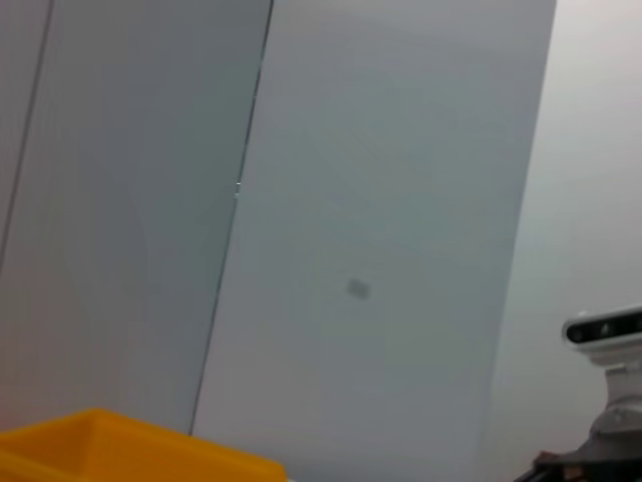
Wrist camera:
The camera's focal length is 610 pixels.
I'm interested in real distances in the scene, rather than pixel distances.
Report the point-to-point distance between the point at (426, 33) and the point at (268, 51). around 9.1 inches
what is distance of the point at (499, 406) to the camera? around 79.0 inches
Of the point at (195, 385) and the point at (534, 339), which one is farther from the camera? the point at (534, 339)
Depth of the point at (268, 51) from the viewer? around 35.6 inches
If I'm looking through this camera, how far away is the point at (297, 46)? around 35.5 inches
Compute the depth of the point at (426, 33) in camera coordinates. around 34.8 inches
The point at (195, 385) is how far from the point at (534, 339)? around 55.6 inches
